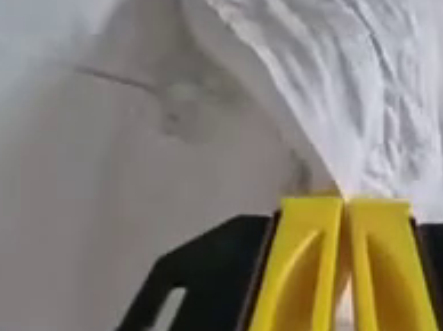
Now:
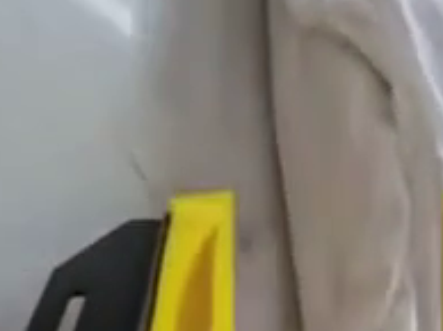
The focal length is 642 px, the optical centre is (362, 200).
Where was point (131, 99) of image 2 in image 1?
out of view
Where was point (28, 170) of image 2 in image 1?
out of view
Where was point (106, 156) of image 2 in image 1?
out of view
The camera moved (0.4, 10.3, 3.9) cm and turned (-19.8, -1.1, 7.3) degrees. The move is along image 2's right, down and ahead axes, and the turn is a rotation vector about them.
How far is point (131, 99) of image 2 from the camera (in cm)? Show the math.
In image 1: out of view, so can't triangulate
Depth ≈ 17.3 cm
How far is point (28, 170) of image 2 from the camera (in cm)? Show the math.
In image 1: out of view, so can't triangulate
Depth ≈ 14.7 cm
